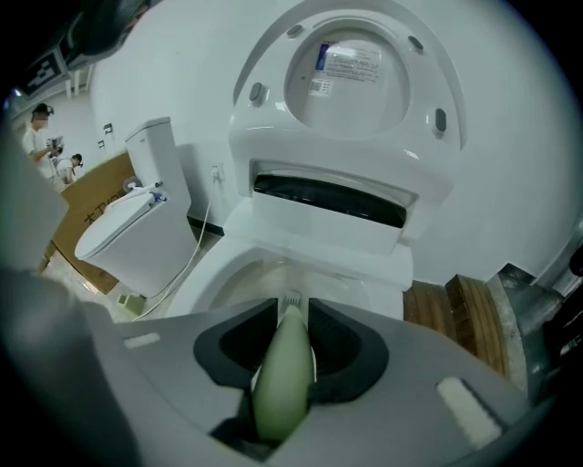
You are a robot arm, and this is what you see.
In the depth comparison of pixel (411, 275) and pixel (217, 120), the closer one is pixel (411, 275).
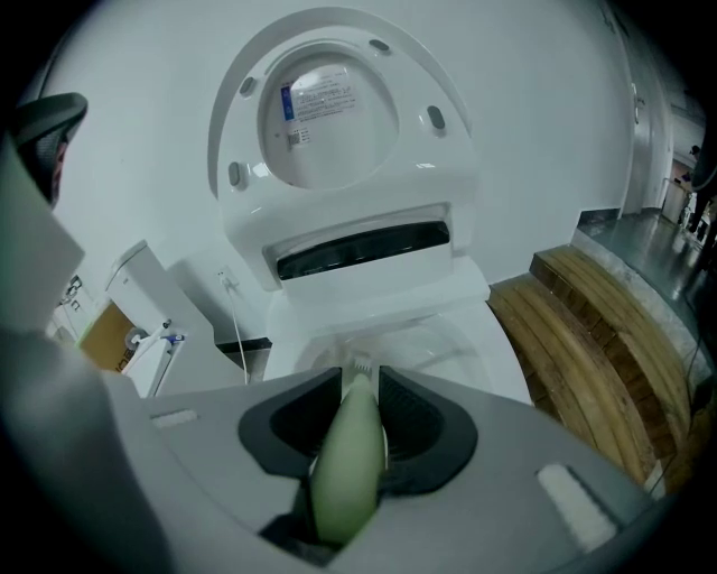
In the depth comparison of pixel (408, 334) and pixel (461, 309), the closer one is pixel (461, 309).
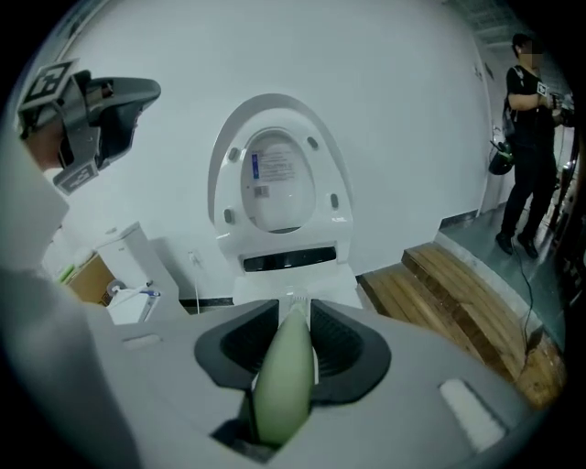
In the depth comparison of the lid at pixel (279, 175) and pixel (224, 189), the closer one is pixel (224, 189).
